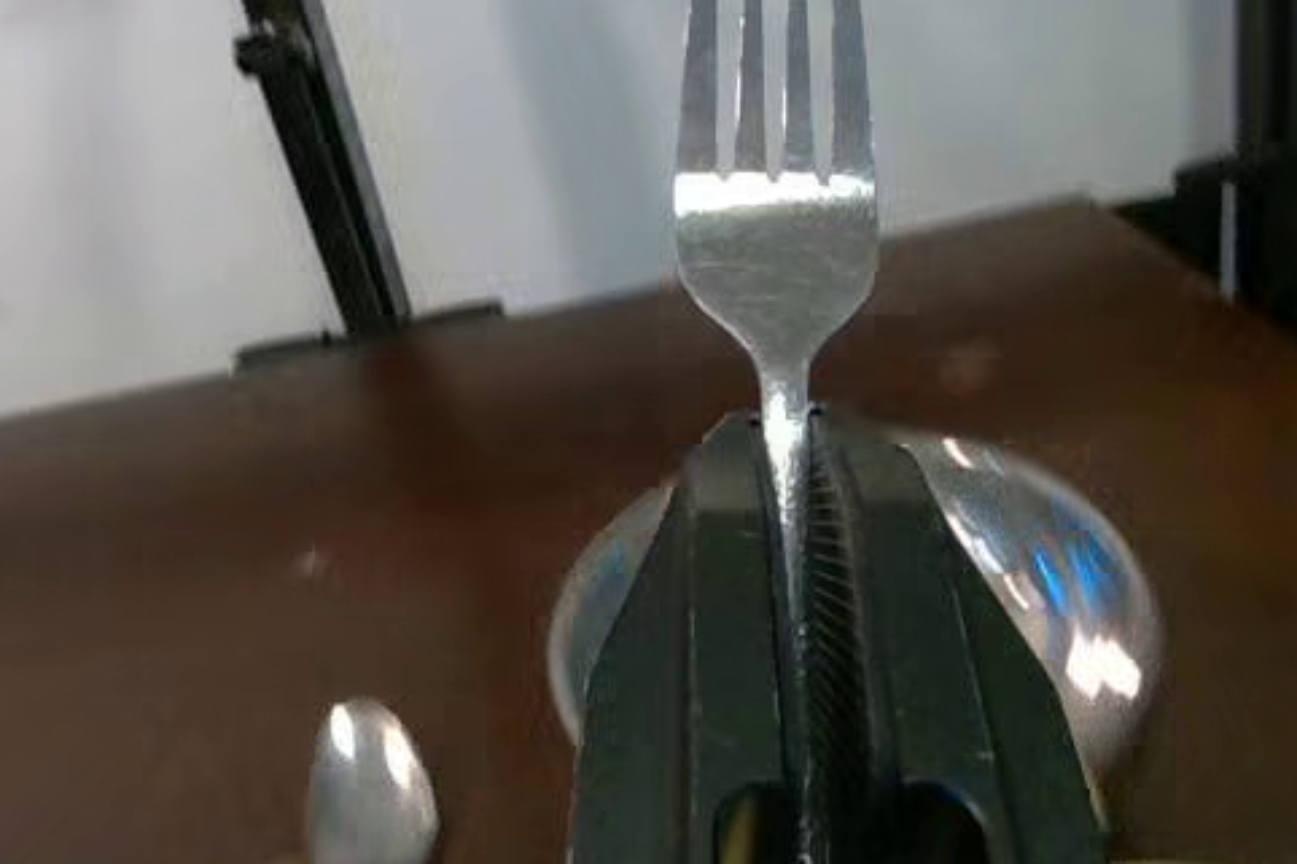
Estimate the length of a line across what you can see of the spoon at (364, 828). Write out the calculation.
Real span ~ 3.6 cm
Edge pixels: (307, 824), (433, 834)
Apparent span = sqrt((433 - 307)**2 + (834 - 824)**2) = 126 px
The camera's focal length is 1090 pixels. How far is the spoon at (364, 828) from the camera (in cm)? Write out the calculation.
Distance = focal length * real span / apparent span = 1090 * 3.6 / 126 = 31.1 cm
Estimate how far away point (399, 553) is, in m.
0.453
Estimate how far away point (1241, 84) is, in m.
0.808
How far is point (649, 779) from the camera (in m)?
0.067
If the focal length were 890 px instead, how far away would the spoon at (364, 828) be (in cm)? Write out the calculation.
Distance = focal length * real span / apparent span = 890 * 3.6 / 126 = 25.4 cm
